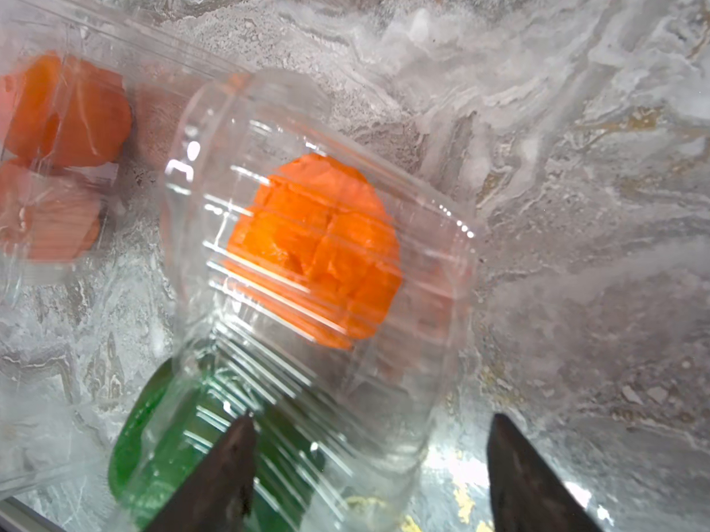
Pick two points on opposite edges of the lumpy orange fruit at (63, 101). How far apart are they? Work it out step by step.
Actual span ≈ 6.5 cm
Edges: (48, 162), (74, 58)
Span in pixels = √((74 - 48)² + (162 - 58)²) = 107 px
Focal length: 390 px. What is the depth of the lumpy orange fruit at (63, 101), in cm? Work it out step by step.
Depth = focal length · actual span / span in pixels = 390 · 6.5 / 107 = 23.7 cm
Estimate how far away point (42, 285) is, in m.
0.349
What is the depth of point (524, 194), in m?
0.150
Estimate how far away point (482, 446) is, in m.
0.148
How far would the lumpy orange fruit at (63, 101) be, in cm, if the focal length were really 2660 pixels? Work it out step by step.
Depth = focal length · actual span / span in pixels = 2660 · 6.5 / 107 = 161.6 cm
